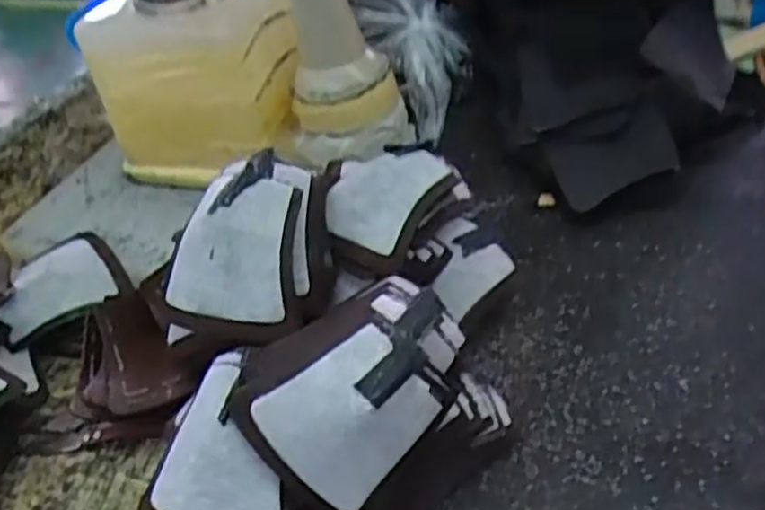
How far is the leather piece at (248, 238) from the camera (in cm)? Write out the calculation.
Edges: (267, 150), (267, 325)
Actual size ≈ 8.5 cm
Size in pixels = 325 - 150 = 175 px
Focal length ≈ 720 px
Depth = focal length × actual size / size in pixels = 720 × 8.5 / 175 = 35.0 cm
